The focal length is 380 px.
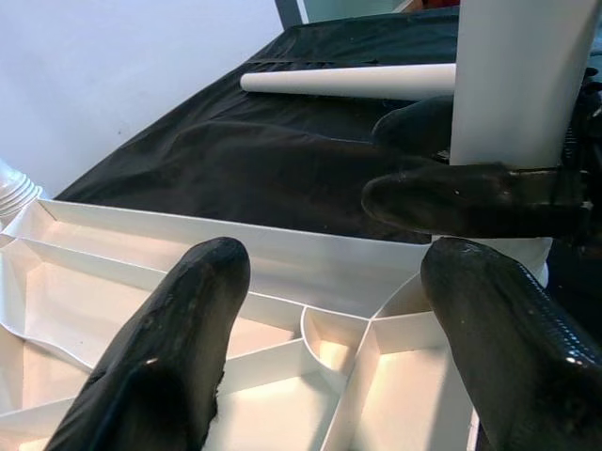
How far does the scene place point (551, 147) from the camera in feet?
0.382

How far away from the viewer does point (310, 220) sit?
269 mm

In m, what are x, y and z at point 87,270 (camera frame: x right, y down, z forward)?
(-0.154, 0.034, 0.271)

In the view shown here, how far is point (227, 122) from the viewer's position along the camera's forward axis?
42.9cm

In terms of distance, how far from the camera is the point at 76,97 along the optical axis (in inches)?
18.70

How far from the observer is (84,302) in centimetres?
25.4

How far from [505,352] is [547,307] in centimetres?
1.0

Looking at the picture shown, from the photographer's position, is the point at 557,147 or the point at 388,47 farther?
the point at 388,47

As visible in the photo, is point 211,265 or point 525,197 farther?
point 525,197

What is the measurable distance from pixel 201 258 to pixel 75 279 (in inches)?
9.49

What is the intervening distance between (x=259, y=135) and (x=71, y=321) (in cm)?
23.0

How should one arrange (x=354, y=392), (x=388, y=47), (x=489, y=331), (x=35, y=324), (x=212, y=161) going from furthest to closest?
(x=388, y=47) > (x=212, y=161) > (x=35, y=324) > (x=354, y=392) > (x=489, y=331)

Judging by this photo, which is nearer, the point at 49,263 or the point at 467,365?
the point at 467,365

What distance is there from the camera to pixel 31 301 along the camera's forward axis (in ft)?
0.891

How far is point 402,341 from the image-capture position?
0.166 m

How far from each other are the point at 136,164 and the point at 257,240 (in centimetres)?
26.7

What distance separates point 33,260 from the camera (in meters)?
0.301

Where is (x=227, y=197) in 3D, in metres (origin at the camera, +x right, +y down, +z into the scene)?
(-0.063, -0.021, 0.318)

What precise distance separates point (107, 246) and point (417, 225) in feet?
0.824

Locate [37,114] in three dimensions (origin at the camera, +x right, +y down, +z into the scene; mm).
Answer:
(-310, -126, 443)

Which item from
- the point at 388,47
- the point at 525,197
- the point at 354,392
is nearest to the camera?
the point at 525,197

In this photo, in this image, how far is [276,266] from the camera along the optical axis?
229mm

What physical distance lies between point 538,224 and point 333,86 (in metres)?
0.338
